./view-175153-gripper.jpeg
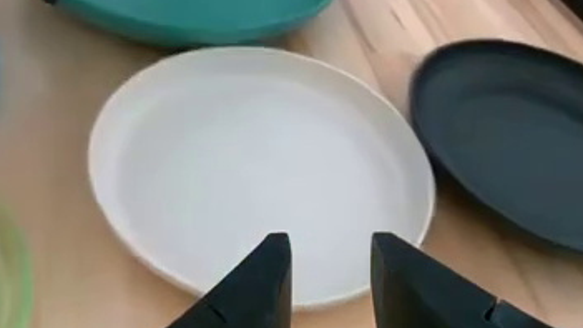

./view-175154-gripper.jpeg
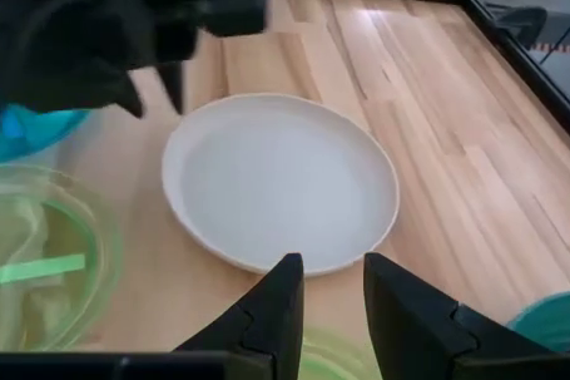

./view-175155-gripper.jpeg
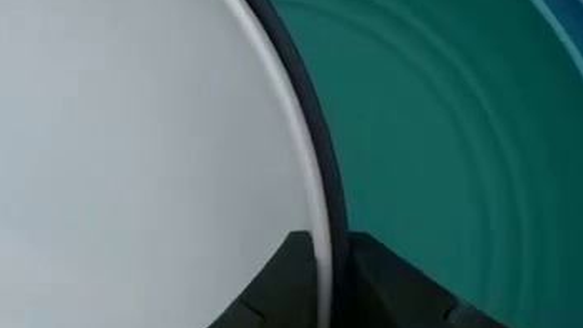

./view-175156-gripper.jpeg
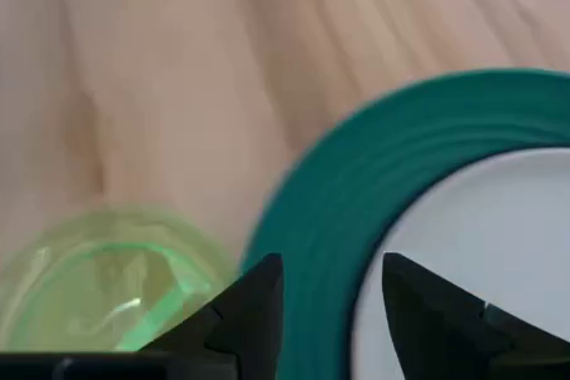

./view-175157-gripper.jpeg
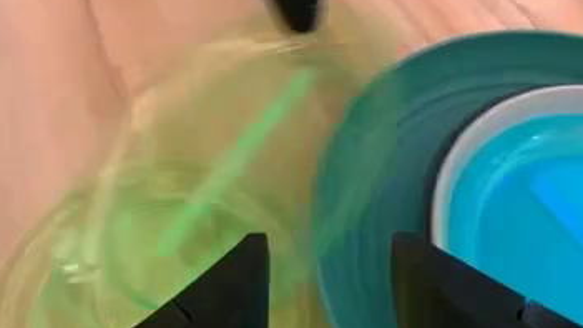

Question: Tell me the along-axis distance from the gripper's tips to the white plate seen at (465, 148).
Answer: The white plate seen at (465, 148): 15.8 cm.

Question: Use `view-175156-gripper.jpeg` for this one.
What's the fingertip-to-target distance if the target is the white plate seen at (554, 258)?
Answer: Around 14.7 cm to the white plate seen at (554, 258).

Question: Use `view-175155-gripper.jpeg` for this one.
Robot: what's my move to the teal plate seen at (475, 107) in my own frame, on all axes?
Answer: 5.7 cm right, 0.6 cm up and 9.0 cm forward, gripper frame.

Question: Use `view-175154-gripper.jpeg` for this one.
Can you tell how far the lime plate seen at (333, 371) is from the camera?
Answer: The lime plate seen at (333, 371) sits about 24.7 cm away.

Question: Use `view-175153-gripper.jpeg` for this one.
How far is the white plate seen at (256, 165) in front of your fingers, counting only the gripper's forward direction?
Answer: Something like 19.7 cm.

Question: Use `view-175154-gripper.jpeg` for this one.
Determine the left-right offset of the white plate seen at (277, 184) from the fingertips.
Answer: About 2.9 cm left, I think.

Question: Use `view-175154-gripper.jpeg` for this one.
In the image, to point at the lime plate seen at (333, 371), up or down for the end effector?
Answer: Direction: down.

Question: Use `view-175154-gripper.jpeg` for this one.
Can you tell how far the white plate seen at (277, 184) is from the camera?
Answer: Estimated at 33.5 cm.

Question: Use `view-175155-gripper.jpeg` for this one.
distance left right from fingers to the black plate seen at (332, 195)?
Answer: 0.1 cm left to line up with the black plate seen at (332, 195).

